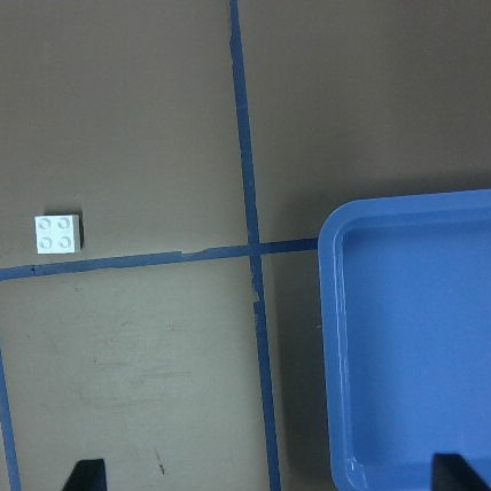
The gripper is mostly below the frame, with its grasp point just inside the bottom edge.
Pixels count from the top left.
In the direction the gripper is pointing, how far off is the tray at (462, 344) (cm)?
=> about 31 cm
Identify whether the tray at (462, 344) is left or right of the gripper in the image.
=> right
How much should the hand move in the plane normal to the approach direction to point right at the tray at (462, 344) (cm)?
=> 20 cm right; 4 cm down
